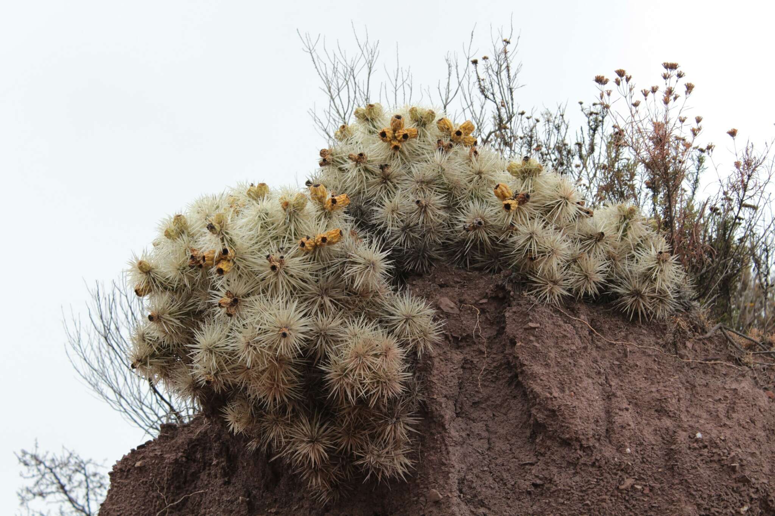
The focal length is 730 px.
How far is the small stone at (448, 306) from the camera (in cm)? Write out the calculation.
Opposite edges: (439, 298), (458, 313)
True size ≈ 19.1 cm
Apparent size = √((458 - 439)² + (313 - 298)²) = 24 px
Depth = focal length × true size / apparent size = 730 × 19.1 / 24 = 581.0 cm
